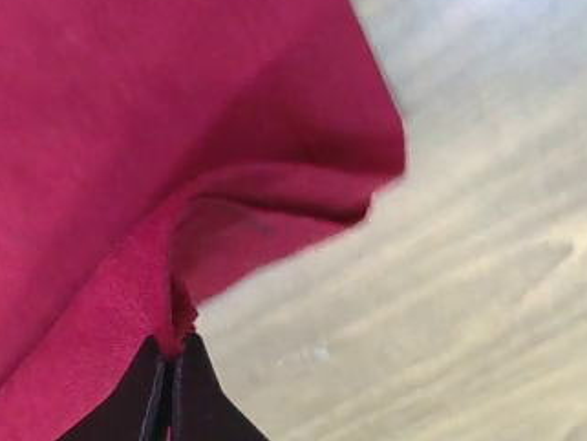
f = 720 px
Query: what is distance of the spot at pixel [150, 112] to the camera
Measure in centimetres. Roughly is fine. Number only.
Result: 19
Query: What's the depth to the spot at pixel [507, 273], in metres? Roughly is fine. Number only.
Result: 0.22
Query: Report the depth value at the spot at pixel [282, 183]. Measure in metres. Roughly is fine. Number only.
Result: 0.20
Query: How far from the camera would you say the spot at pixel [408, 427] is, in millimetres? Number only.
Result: 263
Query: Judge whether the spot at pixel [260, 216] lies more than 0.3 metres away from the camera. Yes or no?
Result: no
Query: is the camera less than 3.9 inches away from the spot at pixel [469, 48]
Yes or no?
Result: no
